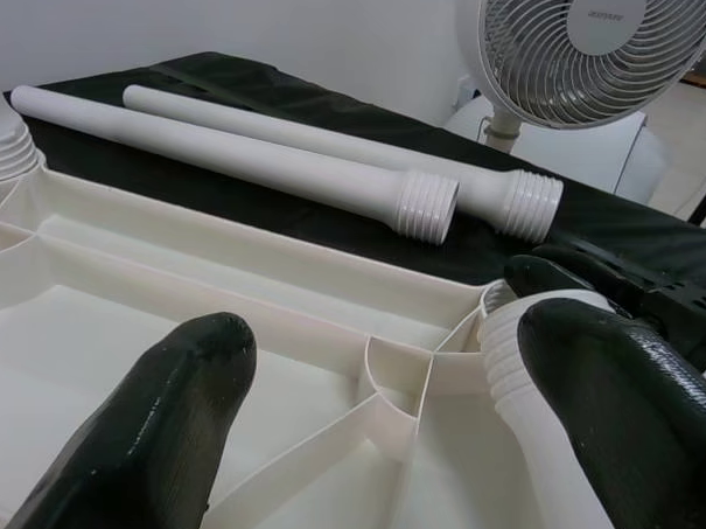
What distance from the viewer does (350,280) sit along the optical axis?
27.8cm

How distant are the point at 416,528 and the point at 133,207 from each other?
0.776 feet

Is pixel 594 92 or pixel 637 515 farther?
pixel 594 92

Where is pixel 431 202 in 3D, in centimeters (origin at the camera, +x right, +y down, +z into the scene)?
(5.4, -4.2, 32.6)

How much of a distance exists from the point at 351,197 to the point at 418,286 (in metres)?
0.106

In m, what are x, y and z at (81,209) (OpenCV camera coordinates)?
(-0.170, -0.034, 0.290)

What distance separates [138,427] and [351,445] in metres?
0.158

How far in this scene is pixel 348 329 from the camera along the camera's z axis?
0.235 m

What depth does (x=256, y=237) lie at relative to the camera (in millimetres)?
280

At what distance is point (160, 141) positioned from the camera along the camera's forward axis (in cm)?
37.8

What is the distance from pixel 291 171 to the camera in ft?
1.170

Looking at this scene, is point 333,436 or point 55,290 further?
point 55,290

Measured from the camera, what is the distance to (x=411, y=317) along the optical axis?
27.5 centimetres

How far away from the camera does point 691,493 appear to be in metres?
0.060

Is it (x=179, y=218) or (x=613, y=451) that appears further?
(x=179, y=218)

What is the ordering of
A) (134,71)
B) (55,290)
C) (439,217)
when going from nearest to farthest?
(55,290) < (439,217) < (134,71)

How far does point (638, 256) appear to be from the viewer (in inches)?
14.85

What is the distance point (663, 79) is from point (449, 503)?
0.572 meters

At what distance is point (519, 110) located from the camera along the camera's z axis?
1.909 ft

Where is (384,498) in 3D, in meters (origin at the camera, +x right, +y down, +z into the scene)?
(0.013, 0.095, 0.190)

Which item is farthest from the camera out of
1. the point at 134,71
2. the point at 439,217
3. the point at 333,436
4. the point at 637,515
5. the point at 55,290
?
the point at 134,71

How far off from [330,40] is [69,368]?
76.3 centimetres

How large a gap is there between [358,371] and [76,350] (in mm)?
142
